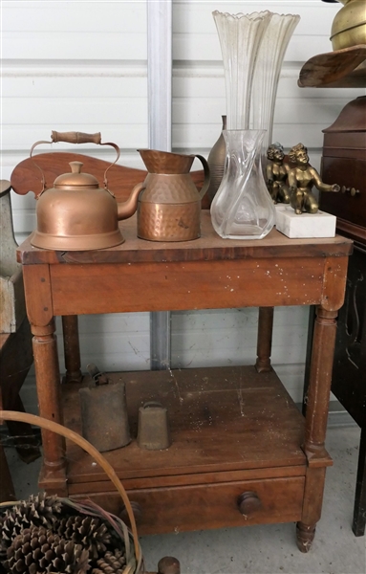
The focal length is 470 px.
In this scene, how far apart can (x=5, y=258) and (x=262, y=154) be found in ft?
2.44

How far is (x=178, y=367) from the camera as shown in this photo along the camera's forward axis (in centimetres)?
155

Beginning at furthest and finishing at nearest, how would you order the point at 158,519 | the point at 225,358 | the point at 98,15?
1. the point at 225,358
2. the point at 98,15
3. the point at 158,519

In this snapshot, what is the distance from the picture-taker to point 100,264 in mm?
844

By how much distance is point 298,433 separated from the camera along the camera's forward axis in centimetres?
113

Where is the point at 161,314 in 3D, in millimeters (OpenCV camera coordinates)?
(-65, 84, 1469)

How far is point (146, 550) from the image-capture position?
1.12 metres

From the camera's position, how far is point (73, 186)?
0.85 meters

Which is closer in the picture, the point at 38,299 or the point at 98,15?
the point at 38,299

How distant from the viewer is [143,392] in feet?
4.33

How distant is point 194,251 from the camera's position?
85cm

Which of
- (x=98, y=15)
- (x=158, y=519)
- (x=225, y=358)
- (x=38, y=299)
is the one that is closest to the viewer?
(x=38, y=299)

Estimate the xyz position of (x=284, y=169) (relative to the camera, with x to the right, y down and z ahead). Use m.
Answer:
(0.22, -0.26, 1.05)

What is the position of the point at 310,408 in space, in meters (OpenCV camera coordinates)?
(0.27, 0.26, 1.02)

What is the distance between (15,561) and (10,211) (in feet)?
2.72

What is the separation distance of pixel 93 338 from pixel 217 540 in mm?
684

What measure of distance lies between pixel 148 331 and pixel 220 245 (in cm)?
71

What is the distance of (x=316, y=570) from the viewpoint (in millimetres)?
1090

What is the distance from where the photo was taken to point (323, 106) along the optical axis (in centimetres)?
140

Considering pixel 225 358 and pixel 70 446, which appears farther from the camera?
pixel 225 358

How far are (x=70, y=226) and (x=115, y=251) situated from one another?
88mm

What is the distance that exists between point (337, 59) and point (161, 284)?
619mm

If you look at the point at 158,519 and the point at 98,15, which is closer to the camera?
the point at 158,519
